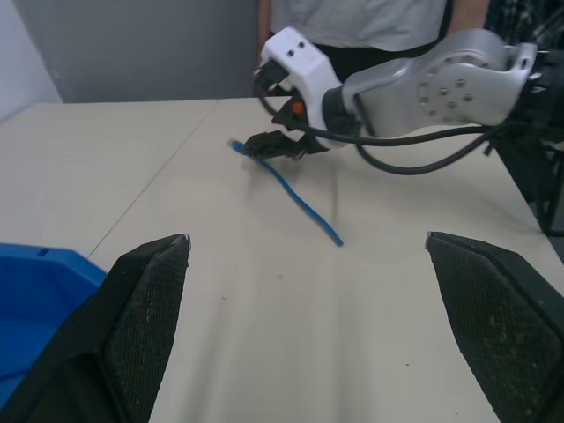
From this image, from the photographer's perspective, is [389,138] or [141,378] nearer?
[141,378]

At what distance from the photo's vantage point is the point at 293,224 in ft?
1.14

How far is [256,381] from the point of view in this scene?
228 mm

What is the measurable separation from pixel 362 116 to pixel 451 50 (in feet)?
0.28

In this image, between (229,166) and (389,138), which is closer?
(389,138)

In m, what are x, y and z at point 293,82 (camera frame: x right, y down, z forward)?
(0.010, -0.121, 0.320)

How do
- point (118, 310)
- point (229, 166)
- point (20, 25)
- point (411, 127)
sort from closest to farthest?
point (118, 310) < point (411, 127) < point (229, 166) < point (20, 25)

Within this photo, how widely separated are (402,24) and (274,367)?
814 mm

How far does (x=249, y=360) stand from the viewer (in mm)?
240

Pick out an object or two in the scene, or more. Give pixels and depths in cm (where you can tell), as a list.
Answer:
- person [357, 19]: 78.6 cm
- cable [291, 190]

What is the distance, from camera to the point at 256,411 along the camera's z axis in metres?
0.21

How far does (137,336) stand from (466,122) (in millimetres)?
277

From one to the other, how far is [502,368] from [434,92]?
23.5 centimetres

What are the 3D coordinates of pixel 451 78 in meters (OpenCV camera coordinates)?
(0.121, -0.096, 0.246)

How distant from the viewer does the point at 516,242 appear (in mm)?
321

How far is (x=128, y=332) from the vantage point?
0.06m

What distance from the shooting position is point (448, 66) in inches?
9.58

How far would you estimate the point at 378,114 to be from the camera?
29.5 centimetres
